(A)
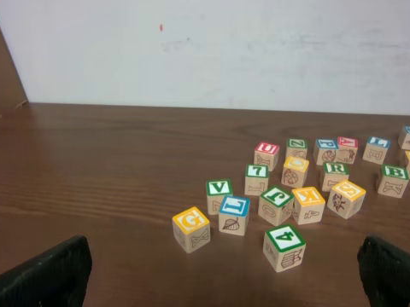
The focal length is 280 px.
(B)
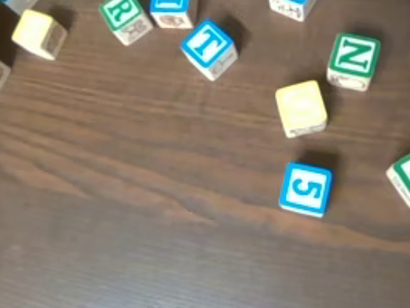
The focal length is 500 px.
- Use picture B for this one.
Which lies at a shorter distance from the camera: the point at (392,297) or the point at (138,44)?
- The point at (392,297).
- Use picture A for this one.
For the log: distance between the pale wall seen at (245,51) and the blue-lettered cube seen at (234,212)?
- 375 mm.
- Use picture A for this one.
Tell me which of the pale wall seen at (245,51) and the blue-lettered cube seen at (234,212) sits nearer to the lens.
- The blue-lettered cube.
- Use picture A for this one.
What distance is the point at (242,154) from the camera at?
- 457 mm.
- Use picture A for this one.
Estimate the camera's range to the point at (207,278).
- 268 mm.
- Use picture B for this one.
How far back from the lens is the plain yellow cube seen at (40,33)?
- 410 mm.
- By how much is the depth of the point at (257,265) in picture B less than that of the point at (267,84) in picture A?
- 208 mm.
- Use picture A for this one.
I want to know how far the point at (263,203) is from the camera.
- 320 mm.
